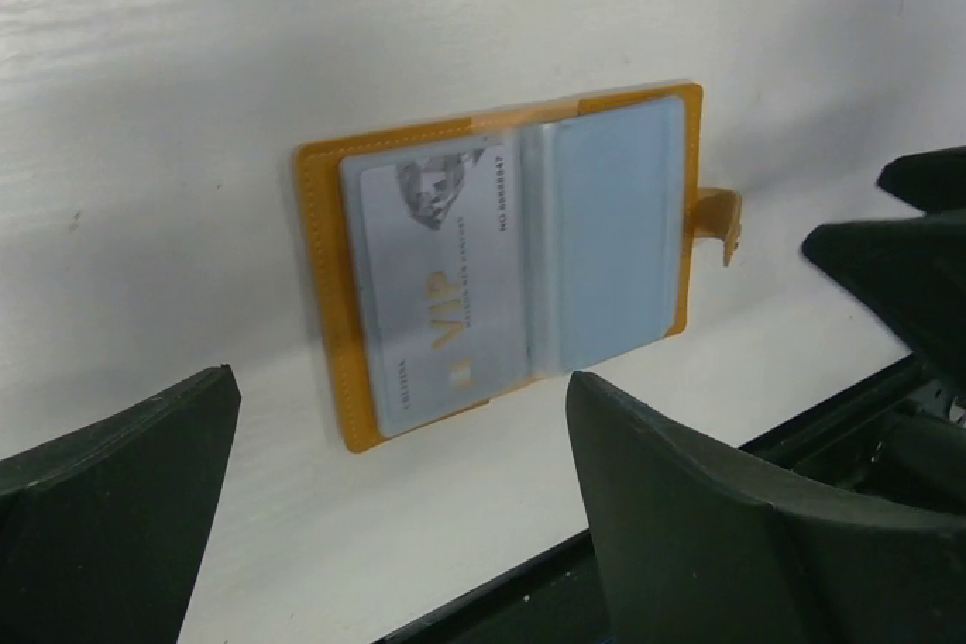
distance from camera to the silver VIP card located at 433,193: 7.4 in
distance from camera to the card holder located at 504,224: 8.1 in
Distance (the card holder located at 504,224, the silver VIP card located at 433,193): 1.2 in
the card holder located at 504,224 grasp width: 3.9 in
